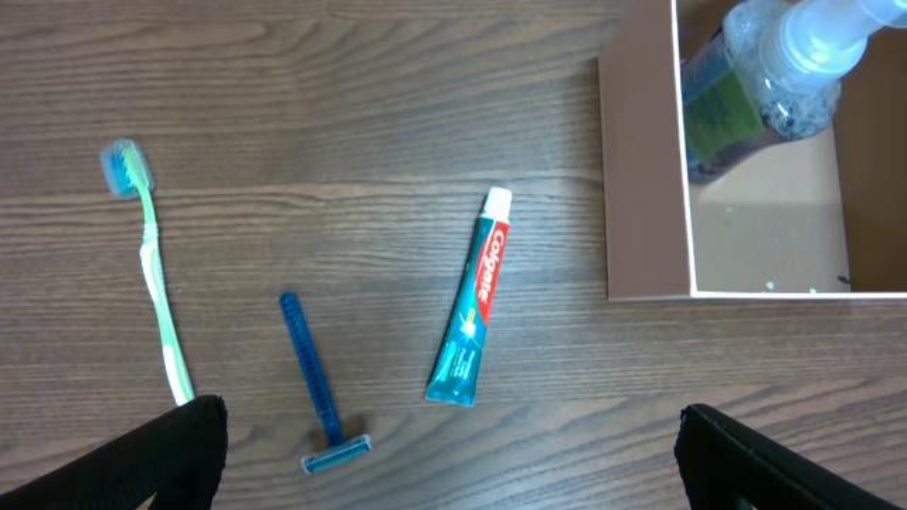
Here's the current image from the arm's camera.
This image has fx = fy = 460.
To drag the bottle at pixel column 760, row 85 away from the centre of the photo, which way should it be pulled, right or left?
right
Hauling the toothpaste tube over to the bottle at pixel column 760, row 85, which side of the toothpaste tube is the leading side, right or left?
right
